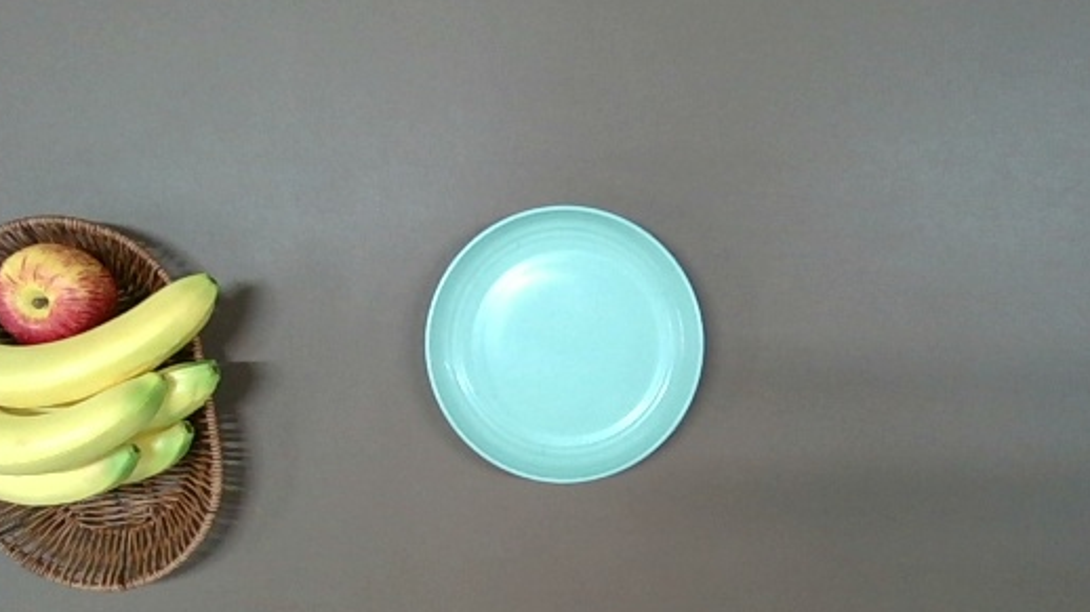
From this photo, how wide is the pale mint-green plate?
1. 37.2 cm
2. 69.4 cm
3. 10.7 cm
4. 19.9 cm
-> 4
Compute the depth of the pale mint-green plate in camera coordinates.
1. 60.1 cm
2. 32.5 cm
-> 1
